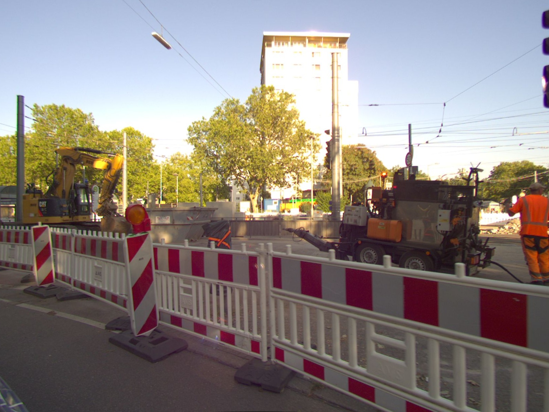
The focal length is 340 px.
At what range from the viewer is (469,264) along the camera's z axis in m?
6.27

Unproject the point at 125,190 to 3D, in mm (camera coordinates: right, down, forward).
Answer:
(-13119, -1336, 29515)

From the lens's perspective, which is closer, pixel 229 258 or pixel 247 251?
pixel 229 258

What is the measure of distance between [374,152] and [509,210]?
4537cm

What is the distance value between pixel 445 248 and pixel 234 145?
3678 cm

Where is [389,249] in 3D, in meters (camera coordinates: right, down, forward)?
(2.35, 0.86, 7.14)

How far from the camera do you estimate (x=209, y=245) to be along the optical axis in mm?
13714

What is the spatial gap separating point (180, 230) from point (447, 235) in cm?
1074

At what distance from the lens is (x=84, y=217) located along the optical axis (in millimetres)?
17059

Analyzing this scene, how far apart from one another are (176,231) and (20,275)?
7.18 metres

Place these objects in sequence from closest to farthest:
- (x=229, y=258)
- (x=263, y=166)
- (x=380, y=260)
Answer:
(x=380, y=260) → (x=229, y=258) → (x=263, y=166)

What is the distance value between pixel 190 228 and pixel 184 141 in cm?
3322

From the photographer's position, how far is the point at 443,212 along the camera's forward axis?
6.29m

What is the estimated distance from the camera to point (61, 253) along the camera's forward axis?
5.92 meters

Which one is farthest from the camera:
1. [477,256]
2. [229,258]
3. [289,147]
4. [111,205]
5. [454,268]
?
[289,147]

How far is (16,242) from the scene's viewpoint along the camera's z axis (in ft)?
24.4

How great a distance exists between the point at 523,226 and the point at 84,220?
17691 millimetres

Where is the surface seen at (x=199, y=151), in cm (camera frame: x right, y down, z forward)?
(-978, -694, 4427)

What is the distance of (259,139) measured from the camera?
50.0 m

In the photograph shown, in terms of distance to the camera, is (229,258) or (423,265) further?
(229,258)

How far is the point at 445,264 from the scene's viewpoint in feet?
21.2

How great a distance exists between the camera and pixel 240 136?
42.9m

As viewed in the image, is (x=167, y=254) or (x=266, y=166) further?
(x=266, y=166)
